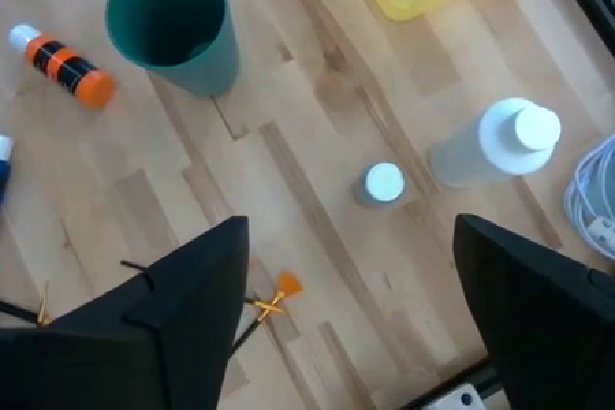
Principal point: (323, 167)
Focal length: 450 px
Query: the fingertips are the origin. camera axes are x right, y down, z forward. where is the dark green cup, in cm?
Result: (-13.9, -13.9, 26.7)
